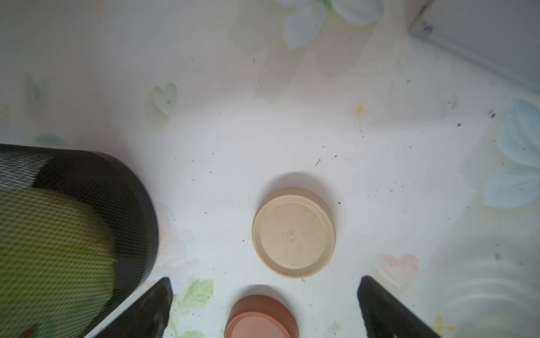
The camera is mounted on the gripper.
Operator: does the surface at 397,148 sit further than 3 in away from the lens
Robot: Yes.
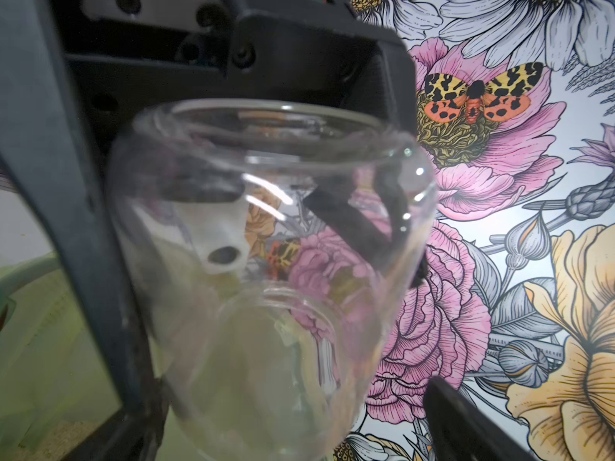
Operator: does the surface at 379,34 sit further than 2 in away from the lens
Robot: Yes.
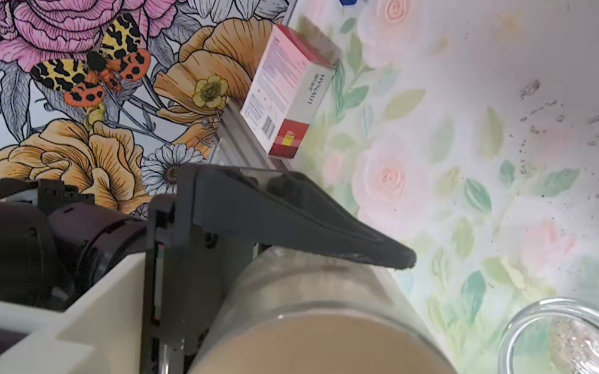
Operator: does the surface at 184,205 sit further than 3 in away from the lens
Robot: Yes.
